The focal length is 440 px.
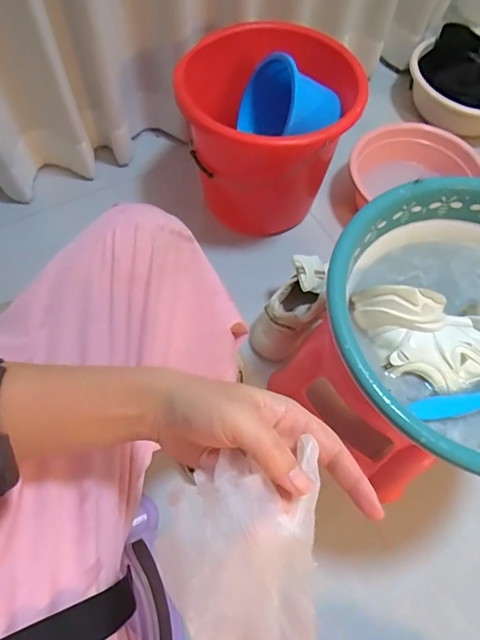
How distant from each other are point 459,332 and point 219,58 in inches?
26.57

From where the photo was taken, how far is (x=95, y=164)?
1021mm

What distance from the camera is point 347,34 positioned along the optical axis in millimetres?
1174

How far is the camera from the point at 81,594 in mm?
326

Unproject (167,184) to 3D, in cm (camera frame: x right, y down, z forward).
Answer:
(-18.3, -33.8, 111.3)

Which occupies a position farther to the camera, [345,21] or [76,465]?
[345,21]

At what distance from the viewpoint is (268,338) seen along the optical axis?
2.717ft

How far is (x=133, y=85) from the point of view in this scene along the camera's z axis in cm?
97.4

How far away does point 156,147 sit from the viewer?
1128 millimetres

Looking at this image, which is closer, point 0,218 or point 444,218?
point 444,218

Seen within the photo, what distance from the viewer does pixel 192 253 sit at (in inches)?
18.87

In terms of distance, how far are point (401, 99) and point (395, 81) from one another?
0.052m

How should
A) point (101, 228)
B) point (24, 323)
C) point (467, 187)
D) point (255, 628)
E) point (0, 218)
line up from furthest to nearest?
point (0, 218) → point (467, 187) → point (101, 228) → point (24, 323) → point (255, 628)

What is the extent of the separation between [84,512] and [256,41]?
85.1 cm

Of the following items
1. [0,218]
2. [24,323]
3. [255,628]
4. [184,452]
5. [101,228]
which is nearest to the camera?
[255,628]

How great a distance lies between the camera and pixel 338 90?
89.5cm

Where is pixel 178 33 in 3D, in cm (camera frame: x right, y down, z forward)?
(-12.1, -56.6, 87.9)

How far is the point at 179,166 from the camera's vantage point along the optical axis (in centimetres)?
109.2

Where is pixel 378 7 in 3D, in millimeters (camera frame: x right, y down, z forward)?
(354, -795, 1133)

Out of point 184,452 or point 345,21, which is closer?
point 184,452

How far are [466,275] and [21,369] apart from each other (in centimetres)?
56.1

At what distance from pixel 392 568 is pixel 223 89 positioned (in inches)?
36.59

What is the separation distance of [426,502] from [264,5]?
1163mm
